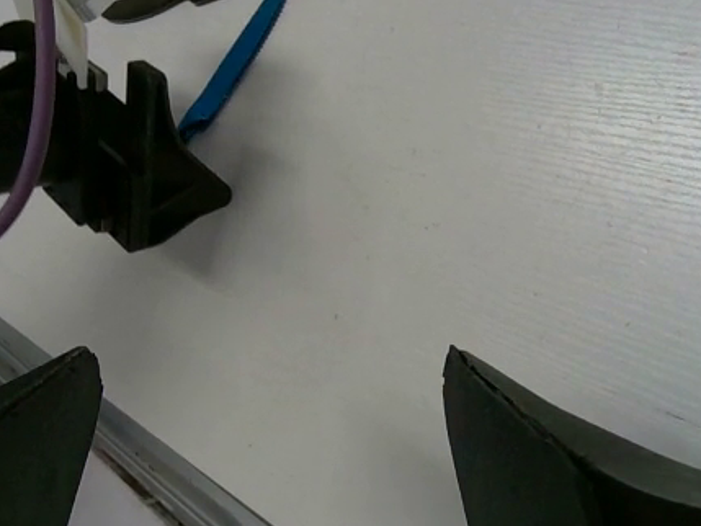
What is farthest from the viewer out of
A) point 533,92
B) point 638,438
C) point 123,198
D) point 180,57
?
point 180,57

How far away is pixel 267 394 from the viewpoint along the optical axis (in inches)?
15.13

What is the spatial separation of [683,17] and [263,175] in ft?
0.751

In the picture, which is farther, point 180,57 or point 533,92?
point 180,57

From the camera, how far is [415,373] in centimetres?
33.3

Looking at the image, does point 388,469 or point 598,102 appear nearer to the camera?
point 598,102

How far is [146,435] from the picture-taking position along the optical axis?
442 mm

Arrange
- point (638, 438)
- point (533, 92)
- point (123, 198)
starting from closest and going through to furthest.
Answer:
point (638, 438)
point (533, 92)
point (123, 198)

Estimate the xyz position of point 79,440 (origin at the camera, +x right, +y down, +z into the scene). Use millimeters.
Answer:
(-57, 37, 129)

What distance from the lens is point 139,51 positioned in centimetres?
46.8

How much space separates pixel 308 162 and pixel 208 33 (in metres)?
0.129

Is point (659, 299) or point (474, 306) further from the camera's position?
point (474, 306)

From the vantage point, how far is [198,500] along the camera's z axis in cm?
41.3

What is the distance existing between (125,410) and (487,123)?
0.321 meters

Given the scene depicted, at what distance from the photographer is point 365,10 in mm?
364

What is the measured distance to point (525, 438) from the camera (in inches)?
3.88

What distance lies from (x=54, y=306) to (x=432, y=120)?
35.1 centimetres

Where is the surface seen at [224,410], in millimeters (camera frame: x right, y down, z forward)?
(-81, 95, 402)

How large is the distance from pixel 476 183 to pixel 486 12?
8.5cm

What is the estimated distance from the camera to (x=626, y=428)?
10.98 inches

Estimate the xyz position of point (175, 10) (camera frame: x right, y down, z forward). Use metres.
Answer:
(-0.123, -0.178, 0.448)

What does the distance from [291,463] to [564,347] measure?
171 millimetres

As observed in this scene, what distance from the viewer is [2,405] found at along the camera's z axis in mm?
99
